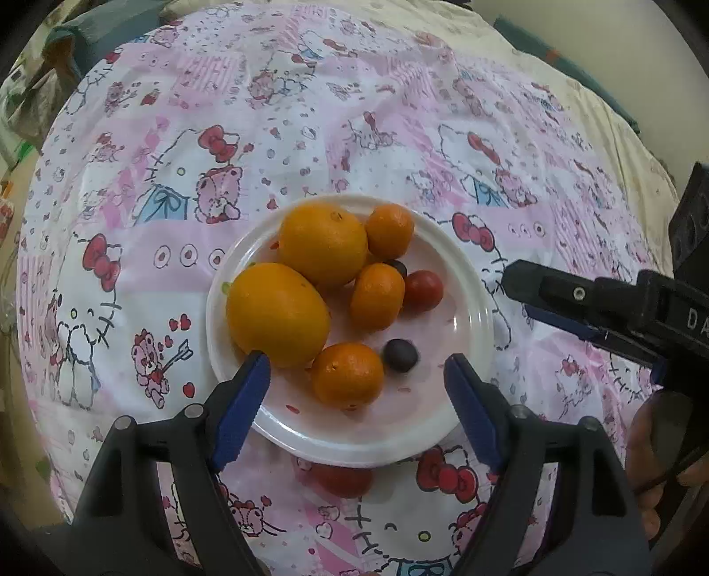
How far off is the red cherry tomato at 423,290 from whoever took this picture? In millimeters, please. 191 mm.
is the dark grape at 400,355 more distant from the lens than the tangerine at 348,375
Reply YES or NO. YES.
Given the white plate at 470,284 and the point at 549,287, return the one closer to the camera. The point at 549,287.
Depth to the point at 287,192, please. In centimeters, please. 21.7 cm.
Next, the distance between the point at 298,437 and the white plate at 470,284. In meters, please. 0.163 m.
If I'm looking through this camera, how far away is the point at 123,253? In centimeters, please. 15.3 cm.
